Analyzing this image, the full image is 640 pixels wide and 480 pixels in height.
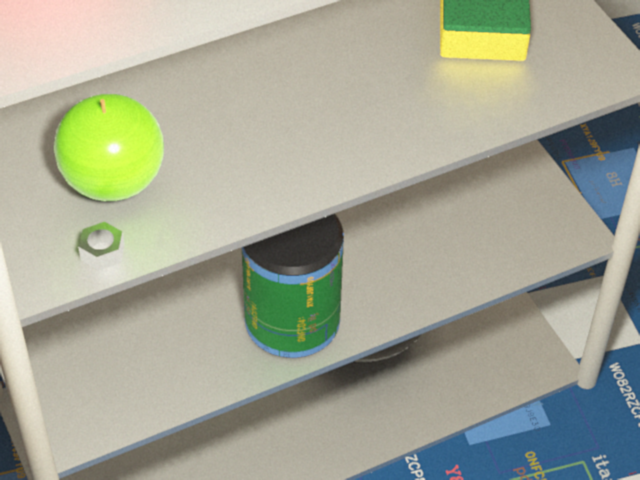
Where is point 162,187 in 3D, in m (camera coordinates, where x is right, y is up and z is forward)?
(-0.105, 0.035, 0.956)

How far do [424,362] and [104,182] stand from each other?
49.4cm

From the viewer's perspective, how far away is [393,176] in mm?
966

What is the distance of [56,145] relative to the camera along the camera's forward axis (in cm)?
91.9

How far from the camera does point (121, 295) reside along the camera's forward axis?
1131 millimetres

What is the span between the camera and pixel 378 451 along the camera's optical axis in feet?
4.128

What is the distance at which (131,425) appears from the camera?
3.461 feet

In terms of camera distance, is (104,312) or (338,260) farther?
(104,312)

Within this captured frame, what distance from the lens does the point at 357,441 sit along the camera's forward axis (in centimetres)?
126.4

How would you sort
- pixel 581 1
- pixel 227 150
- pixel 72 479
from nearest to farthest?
1. pixel 227 150
2. pixel 581 1
3. pixel 72 479

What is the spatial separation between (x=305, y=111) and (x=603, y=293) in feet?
1.145

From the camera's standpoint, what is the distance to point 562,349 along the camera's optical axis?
1.330 metres

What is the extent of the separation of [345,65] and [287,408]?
0.377 meters

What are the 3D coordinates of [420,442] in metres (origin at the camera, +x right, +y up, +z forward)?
(0.088, -0.178, 1.265)

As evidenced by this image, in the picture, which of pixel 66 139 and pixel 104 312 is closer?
pixel 66 139

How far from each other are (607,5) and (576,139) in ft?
0.721

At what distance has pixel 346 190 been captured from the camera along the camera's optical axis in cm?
95.7

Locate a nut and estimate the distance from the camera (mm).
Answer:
(97, 237), 920 mm
